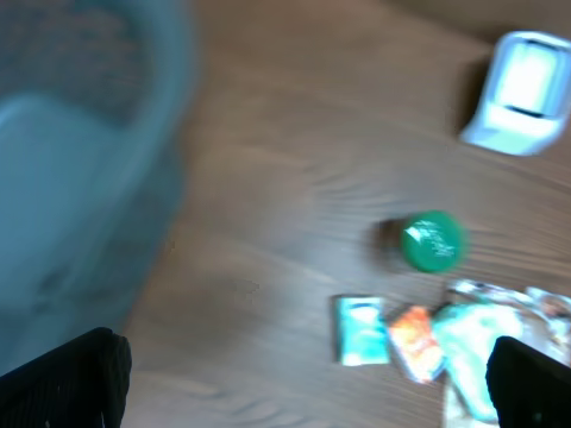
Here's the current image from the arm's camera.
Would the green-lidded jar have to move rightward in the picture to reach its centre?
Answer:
no
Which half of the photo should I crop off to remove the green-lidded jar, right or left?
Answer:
right
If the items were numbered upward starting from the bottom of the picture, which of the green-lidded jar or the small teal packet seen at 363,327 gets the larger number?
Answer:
the green-lidded jar
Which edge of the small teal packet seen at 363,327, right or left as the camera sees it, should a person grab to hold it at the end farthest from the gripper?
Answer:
right
